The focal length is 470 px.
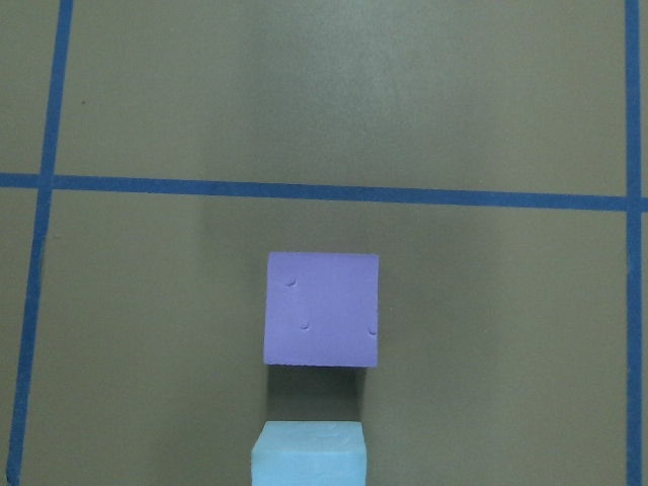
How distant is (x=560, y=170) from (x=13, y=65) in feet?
1.29

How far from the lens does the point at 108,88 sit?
33.1 cm

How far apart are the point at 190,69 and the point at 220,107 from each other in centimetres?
3.6

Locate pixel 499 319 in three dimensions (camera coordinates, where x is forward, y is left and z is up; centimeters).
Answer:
(31.0, -11.6, -5.2)

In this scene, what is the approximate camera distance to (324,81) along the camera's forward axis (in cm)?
32.8

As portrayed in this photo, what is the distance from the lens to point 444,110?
324mm

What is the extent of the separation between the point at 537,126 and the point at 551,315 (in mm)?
129

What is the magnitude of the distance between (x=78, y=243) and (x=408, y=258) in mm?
226

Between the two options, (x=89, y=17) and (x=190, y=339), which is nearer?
(x=190, y=339)

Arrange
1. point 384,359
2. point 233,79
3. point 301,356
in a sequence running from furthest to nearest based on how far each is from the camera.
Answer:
point 233,79 > point 384,359 > point 301,356

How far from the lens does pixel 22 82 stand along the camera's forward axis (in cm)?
33.2

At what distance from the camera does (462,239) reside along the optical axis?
315 millimetres

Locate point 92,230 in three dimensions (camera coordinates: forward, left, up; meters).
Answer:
(0.321, 0.159, 0.008)

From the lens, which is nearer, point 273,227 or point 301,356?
point 301,356

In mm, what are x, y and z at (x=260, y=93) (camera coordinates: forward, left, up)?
(328, 45, 104)

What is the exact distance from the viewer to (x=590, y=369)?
0.30m

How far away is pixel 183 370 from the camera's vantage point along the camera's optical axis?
1.018 ft

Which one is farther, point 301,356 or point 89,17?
point 89,17

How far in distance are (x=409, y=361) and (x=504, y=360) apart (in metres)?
0.06

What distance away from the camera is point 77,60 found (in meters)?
0.33

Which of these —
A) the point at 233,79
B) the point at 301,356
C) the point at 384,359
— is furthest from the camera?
the point at 233,79

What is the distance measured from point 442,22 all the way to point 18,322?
35.9 cm

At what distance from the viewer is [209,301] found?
31.5 cm
